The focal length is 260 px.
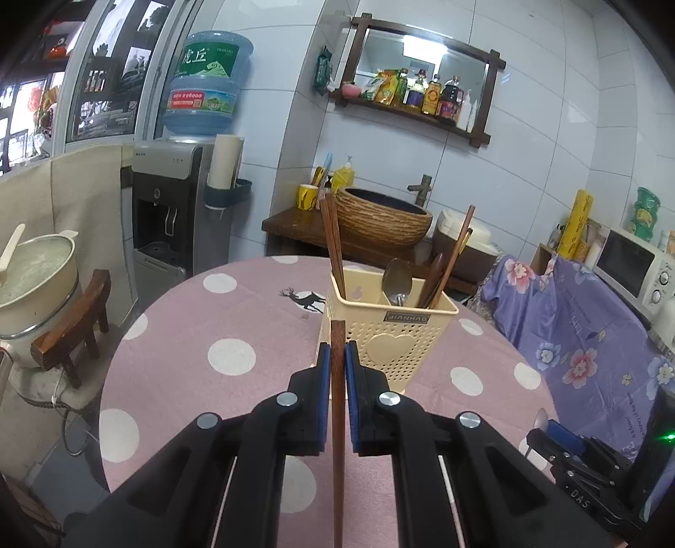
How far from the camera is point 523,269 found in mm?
773

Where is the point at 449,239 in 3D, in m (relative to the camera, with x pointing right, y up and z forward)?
(0.359, 0.142, 0.770)

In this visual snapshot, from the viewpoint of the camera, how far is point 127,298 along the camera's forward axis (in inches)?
32.53

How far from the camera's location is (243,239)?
1000mm

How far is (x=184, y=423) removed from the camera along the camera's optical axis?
221 mm

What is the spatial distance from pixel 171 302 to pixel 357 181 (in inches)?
40.92

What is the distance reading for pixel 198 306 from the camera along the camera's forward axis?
40.1 cm

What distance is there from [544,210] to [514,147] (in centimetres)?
37.8

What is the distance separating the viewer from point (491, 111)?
88.4 centimetres

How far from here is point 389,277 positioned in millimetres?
303

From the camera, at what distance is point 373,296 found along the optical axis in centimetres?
31.6

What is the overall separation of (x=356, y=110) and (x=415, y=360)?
3.887ft

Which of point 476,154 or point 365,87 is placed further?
point 476,154

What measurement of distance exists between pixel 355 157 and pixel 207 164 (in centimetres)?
72.6

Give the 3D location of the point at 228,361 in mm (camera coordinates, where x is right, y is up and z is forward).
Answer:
(-151, -108, 323)

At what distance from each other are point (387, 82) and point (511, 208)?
2.847ft

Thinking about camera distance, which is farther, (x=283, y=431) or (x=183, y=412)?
(x=183, y=412)

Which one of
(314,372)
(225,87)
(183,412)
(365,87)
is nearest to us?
(314,372)

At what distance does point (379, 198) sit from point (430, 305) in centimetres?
92.0

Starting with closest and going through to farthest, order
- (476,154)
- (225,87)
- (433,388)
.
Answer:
(433,388) → (225,87) → (476,154)

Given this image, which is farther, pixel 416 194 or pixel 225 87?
pixel 416 194

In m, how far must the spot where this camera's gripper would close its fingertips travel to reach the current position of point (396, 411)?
0.064

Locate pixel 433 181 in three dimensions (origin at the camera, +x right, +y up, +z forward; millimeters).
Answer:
(460, 490, 1121)

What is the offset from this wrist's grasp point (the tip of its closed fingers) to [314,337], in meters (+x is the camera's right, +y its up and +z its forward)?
(-0.038, -0.054, 0.287)

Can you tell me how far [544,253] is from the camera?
106.2 centimetres

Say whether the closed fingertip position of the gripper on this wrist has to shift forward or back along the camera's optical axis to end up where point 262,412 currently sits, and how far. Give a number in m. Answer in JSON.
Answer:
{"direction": "back", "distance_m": 0.063}

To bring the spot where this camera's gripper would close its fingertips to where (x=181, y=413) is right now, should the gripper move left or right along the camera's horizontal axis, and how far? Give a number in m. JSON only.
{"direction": "left", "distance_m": 0.181}
